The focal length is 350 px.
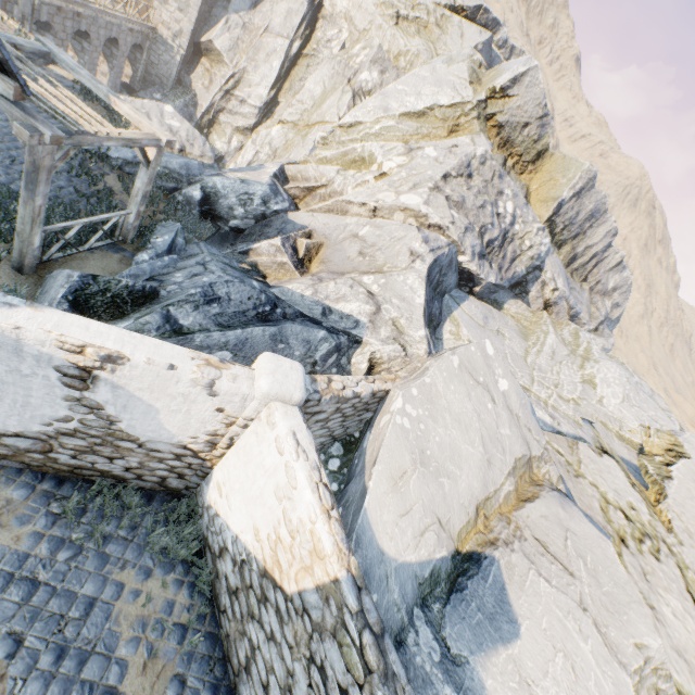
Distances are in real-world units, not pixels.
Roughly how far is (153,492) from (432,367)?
5.42 m

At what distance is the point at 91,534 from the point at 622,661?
706 centimetres

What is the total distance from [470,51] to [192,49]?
867 inches

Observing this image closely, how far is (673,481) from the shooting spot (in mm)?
8750

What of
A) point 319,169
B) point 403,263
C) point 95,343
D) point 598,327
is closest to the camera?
point 95,343

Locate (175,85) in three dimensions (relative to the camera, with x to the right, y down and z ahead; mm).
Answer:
(-14232, -21685, 28734)

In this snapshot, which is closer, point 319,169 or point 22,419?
point 22,419

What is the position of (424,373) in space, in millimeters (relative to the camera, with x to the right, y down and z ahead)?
(1507, 502, 6840)

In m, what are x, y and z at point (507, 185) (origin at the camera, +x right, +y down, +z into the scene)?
(6.79, -6.88, 14.73)

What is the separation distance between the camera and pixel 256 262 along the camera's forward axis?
10344 mm

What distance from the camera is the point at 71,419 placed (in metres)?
4.46

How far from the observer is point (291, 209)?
14047mm

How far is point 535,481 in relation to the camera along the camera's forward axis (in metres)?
6.66

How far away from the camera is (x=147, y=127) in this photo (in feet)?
25.6

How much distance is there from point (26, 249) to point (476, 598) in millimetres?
9623

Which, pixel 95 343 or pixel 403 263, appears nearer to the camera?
pixel 95 343

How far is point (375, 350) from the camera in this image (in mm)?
7891

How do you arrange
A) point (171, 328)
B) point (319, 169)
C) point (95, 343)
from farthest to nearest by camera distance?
point (319, 169)
point (171, 328)
point (95, 343)

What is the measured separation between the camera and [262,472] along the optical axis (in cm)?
470

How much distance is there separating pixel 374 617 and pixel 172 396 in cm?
341

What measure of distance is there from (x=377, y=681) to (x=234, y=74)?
34961mm

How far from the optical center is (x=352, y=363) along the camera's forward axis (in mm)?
8023
